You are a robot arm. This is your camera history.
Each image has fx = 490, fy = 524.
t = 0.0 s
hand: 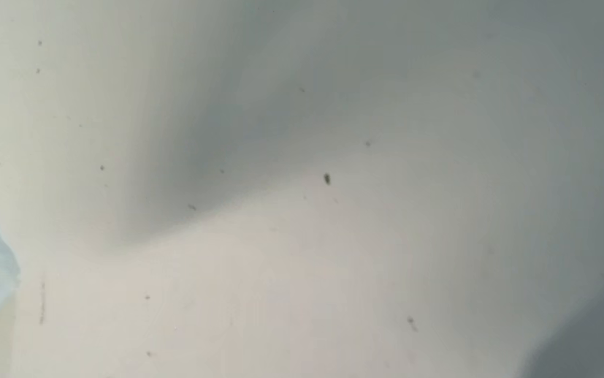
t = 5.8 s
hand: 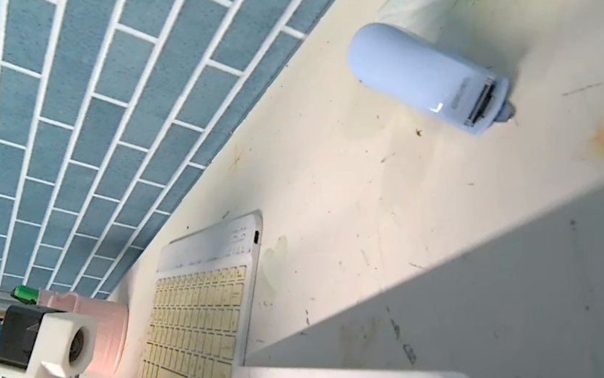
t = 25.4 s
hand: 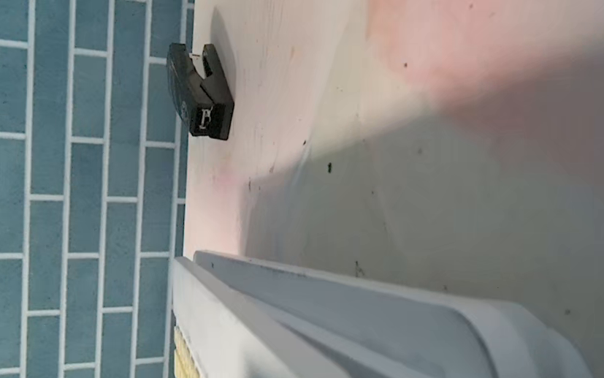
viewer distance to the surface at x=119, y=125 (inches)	21.7
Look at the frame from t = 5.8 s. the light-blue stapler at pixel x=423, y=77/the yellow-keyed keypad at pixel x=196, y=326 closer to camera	light-blue stapler
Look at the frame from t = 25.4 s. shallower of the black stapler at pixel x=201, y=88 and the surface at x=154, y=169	black stapler at pixel x=201, y=88
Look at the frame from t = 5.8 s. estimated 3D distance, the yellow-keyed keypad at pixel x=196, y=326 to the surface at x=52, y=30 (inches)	10.4
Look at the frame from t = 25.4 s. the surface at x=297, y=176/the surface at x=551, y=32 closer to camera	surface at x=551, y=32
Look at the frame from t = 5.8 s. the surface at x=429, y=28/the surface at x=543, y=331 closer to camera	surface at x=543, y=331
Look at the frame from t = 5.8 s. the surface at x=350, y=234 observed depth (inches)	10.3
